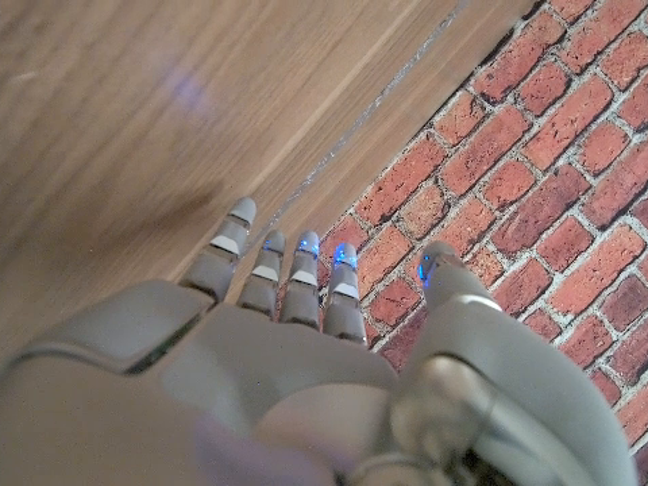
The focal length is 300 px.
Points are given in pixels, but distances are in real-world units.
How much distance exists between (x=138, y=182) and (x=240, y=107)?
0.06 metres

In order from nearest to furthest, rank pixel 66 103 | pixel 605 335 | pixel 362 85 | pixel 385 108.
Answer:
pixel 66 103 < pixel 362 85 < pixel 385 108 < pixel 605 335

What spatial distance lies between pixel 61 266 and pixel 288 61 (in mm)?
149

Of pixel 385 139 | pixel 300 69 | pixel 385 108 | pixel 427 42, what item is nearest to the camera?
pixel 300 69

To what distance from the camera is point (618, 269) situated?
499 millimetres

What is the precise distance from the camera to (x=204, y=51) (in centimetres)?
12.6

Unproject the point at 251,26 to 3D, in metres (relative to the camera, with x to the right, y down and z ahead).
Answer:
(-0.031, -0.087, 0.134)

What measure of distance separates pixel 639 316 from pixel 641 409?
0.473 ft

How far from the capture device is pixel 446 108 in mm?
554

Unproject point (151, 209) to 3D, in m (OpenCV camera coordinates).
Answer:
(-0.094, -0.016, 0.167)

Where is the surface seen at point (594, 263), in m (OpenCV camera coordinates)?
(0.464, 0.034, 0.503)

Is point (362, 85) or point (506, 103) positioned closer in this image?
point (362, 85)

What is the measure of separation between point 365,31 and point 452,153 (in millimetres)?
402

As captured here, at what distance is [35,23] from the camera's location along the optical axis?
0.08m

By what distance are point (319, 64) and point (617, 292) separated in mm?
616

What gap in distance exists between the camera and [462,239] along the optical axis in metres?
0.53

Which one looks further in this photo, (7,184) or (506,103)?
(506,103)

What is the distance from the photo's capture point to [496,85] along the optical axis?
1.790 feet

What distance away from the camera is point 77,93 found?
4.02 inches

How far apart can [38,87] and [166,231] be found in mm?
104

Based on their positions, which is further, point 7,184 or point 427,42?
point 427,42

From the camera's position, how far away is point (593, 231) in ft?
1.67

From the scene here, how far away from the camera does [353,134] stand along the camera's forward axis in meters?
0.31
